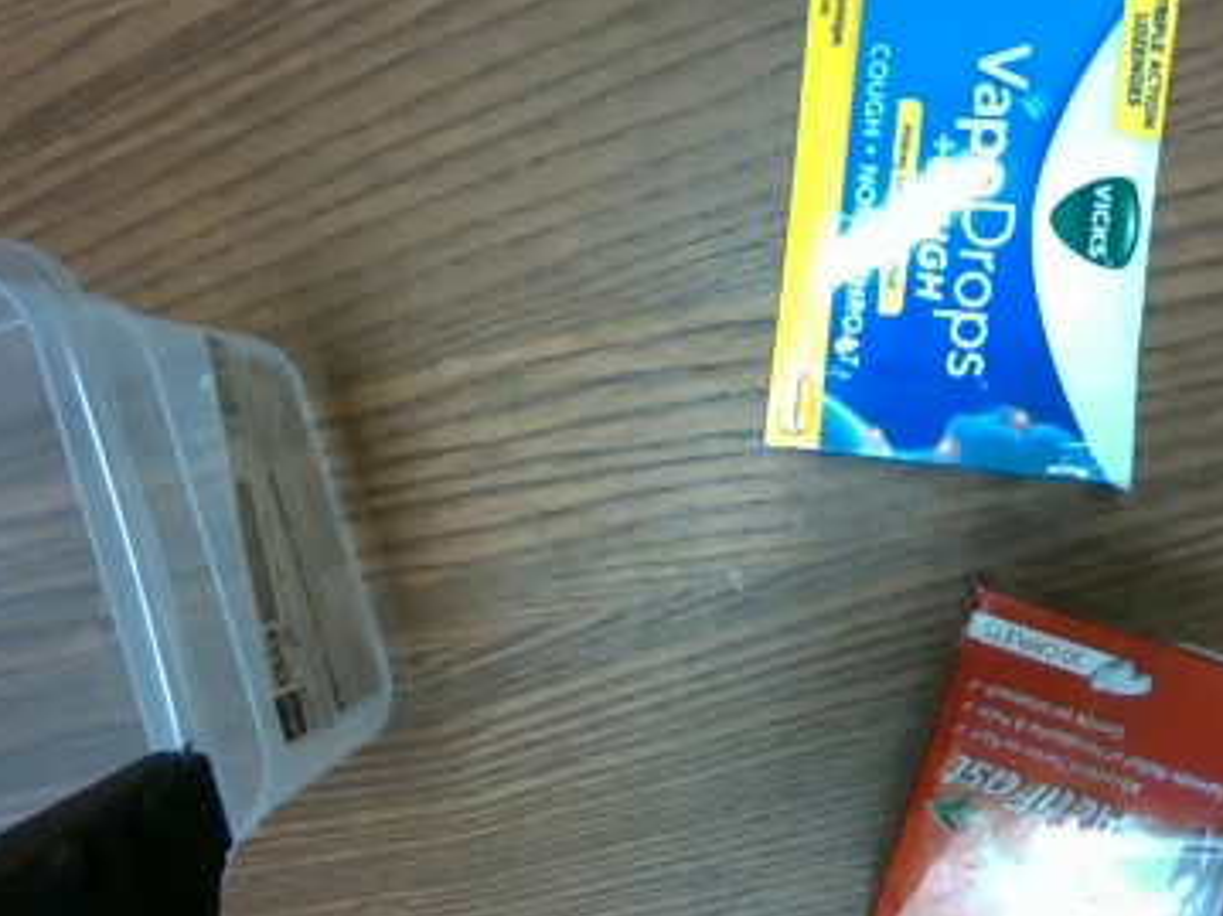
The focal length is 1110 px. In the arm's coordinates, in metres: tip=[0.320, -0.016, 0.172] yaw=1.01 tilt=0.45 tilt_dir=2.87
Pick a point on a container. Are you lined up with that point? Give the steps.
Container: pixel (11, 583)
Spot straight below the gripper: (832, 551)
Offset right in the image ≈ -0.231 m
Offset up in the image ≈ -0.016 m
Image right, in the arm's axes = (cos(yaw), sin(yaw)) = (cos(1.01), sin(1.01)) = (0.532, 0.847)
Image up, in the arm's axes = (-sin(yaw), cos(yaw)) = (-0.847, 0.532)
Move = offset right × image right + offset up × image up = -0.231 × (0.532, 0.847) + (-0.016) × (-0.847, 0.532) = (-0.109, -0.204) m
Target = tip + move = (0.320, -0.016) + (-0.109, -0.204) = (0.211, -0.220) m
Distance to move = √((-0.109)² + (-0.204)²) = 0.231 m
Lined up (within 0.02 m)? 0.231 ≥ 0.02, so no
